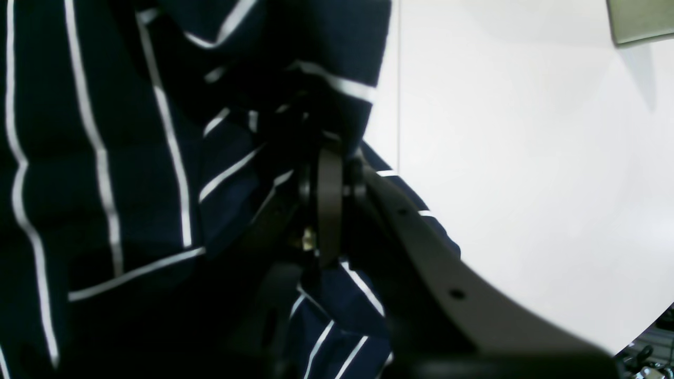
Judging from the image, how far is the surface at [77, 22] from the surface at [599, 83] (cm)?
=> Roughly 45.7 cm
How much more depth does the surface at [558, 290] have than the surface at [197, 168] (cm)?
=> Roughly 17.3 cm
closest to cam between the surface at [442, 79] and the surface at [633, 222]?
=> The surface at [442, 79]
